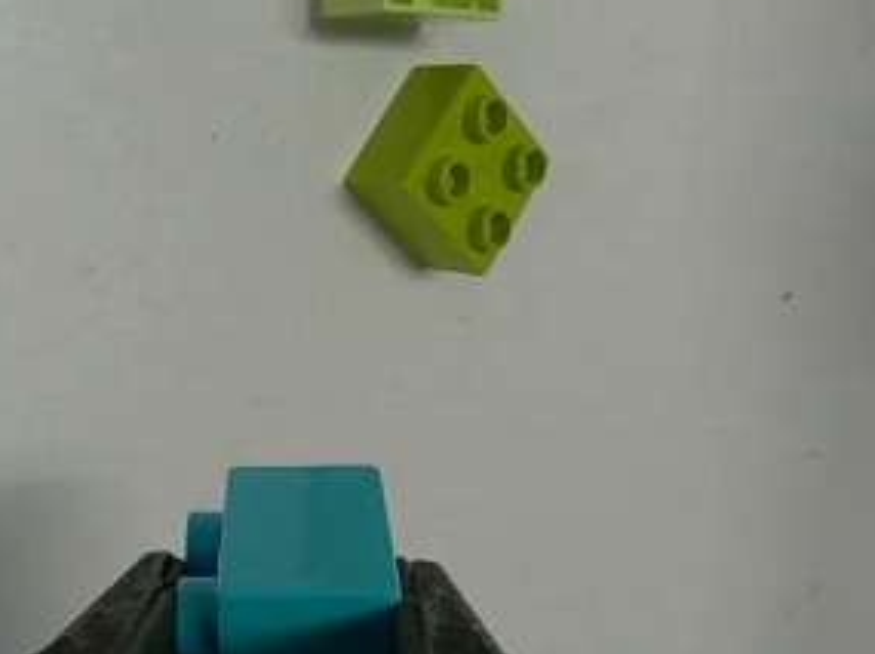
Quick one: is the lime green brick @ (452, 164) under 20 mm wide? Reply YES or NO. NO
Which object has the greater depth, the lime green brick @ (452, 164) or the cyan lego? the lime green brick
